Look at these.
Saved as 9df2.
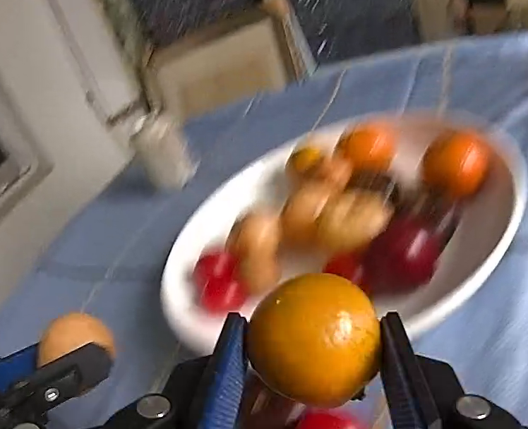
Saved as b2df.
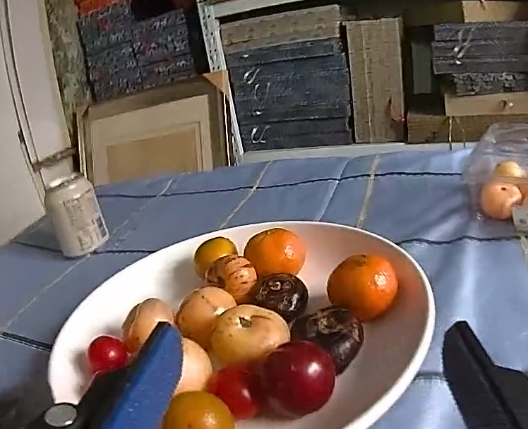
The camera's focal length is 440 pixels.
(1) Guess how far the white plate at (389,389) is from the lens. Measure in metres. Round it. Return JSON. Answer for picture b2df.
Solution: {"answer_m": 0.2}
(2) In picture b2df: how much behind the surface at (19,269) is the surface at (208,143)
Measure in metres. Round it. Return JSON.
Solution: {"answer_m": 0.9}
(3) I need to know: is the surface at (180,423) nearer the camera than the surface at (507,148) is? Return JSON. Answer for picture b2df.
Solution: {"answer": true}
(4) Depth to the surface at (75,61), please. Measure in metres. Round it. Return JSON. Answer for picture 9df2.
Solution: {"answer_m": 1.4}
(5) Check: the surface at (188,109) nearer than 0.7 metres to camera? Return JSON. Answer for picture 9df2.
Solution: {"answer": false}
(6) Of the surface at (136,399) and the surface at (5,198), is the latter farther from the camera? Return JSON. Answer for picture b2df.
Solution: {"answer": true}
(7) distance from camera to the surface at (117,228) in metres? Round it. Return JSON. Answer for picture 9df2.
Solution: {"answer_m": 0.5}
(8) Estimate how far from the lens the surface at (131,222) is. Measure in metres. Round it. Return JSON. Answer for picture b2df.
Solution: {"answer_m": 0.6}
